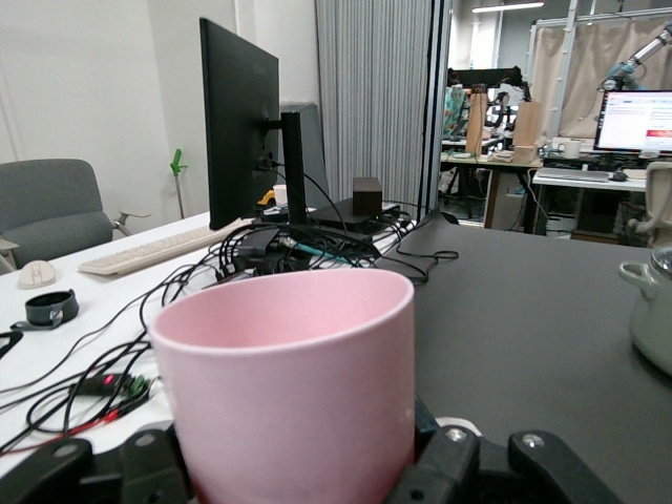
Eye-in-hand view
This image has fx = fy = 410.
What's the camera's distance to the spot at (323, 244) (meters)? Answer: Approximately 0.887 m
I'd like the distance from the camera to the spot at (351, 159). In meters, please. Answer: Approximately 2.558 m
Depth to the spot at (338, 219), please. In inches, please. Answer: Approximately 41.1 in
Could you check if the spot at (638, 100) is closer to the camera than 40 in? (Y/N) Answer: N
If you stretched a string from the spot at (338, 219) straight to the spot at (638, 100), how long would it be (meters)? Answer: Approximately 2.055 m
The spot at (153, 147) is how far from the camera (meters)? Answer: Approximately 2.377 m
